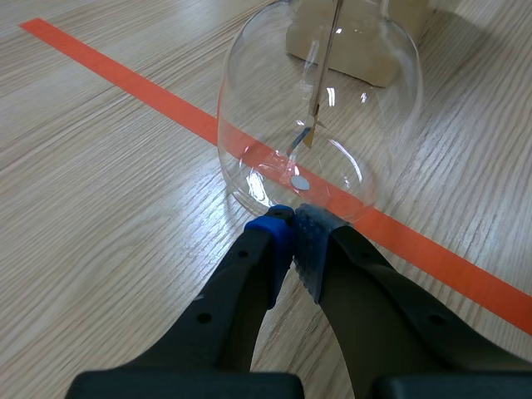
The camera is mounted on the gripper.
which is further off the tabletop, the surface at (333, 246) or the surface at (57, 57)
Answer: surface at (333, 246)
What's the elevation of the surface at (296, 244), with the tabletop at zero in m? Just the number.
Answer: 0.043
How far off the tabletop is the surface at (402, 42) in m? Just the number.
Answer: 0.034
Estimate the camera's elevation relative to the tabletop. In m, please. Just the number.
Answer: 0.153
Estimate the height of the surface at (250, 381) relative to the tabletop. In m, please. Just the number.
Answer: 0.103
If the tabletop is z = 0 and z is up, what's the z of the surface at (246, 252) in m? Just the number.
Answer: 0.067
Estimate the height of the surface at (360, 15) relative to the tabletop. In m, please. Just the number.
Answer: 0.042
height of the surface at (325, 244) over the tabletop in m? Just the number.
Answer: 0.063
